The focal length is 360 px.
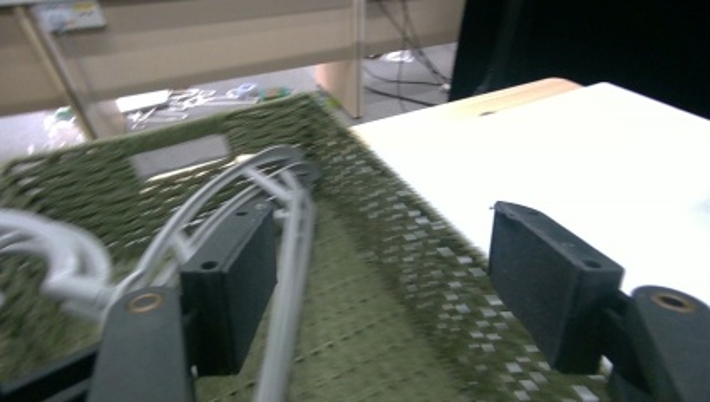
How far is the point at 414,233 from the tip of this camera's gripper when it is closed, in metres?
0.135

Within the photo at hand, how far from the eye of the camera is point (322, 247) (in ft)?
1.184

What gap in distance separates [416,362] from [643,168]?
1.371 feet

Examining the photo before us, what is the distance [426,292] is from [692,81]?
3.638ft

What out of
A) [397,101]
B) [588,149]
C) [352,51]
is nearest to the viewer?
[588,149]

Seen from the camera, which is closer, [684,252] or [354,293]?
[354,293]

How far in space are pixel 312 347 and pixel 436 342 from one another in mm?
95

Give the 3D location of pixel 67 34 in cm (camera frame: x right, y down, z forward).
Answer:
(-103.3, -60.0, 129.5)

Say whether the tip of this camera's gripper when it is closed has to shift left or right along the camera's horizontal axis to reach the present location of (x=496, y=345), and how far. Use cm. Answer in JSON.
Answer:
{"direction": "right", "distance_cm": 7.0}

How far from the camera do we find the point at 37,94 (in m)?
1.350

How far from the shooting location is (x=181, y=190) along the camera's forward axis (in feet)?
1.154

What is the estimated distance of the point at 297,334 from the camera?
28.9 centimetres

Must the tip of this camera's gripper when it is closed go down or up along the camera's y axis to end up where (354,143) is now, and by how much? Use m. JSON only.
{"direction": "up", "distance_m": 0.054}

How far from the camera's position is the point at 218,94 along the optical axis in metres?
2.248

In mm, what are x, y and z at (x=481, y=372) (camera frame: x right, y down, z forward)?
(79, 107, 226)

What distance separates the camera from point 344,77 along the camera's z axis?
1.887 meters

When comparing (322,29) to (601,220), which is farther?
(322,29)

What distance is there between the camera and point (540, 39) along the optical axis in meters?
1.307

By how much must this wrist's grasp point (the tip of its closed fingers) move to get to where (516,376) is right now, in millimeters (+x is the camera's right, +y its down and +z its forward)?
(79, 88, 84)

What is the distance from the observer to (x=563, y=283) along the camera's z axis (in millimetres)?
72

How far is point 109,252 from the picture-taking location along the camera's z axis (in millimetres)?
352

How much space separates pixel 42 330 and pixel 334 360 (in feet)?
0.693

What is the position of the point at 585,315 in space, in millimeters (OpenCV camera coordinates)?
(44, 22, 69)

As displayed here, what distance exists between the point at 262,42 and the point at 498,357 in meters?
1.608

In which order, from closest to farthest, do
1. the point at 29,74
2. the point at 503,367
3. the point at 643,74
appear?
the point at 503,367
the point at 643,74
the point at 29,74

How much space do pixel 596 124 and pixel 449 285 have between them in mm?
485
